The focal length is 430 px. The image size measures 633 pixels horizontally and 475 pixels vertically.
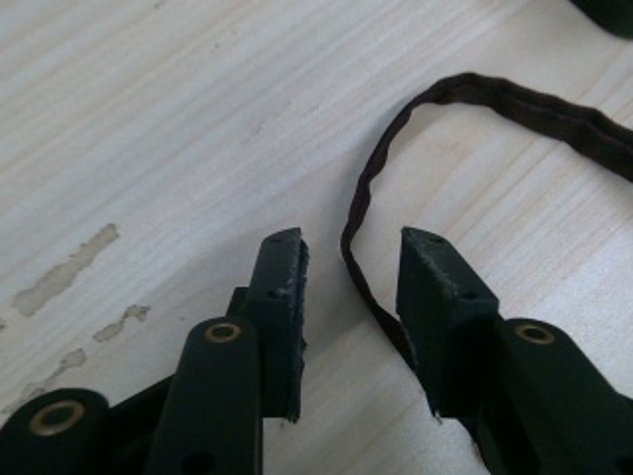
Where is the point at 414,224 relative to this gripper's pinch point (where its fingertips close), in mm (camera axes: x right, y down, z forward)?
(21, -11, 19)

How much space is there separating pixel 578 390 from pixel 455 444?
0.248ft

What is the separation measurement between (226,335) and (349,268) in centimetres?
6.0

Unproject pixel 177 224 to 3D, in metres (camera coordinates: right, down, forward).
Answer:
(-0.043, -0.004, 0.133)

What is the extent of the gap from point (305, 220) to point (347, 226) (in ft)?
0.04

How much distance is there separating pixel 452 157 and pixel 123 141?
0.10 m

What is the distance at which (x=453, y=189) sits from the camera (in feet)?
0.44

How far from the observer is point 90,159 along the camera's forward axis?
13.7cm

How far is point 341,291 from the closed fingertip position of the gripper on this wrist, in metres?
0.02

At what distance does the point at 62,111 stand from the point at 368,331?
0.397ft

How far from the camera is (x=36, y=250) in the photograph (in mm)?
132

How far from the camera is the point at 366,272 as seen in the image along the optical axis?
130mm

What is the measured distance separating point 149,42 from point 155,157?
0.133 ft

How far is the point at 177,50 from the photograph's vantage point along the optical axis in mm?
142

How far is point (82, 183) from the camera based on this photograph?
136 millimetres

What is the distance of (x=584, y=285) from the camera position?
0.13 m

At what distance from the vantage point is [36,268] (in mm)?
131

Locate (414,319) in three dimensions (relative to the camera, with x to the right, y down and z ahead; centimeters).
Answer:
(2.1, 1.7, 9.0)

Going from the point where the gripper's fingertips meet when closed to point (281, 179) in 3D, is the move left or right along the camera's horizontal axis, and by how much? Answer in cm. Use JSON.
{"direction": "left", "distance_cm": 2.0}

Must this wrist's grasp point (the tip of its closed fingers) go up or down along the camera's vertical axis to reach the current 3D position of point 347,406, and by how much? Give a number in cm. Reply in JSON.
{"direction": "down", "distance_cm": 4.1}

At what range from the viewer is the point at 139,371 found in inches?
4.97

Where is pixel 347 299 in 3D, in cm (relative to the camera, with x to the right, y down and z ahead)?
(0.9, 1.9, 12.9)
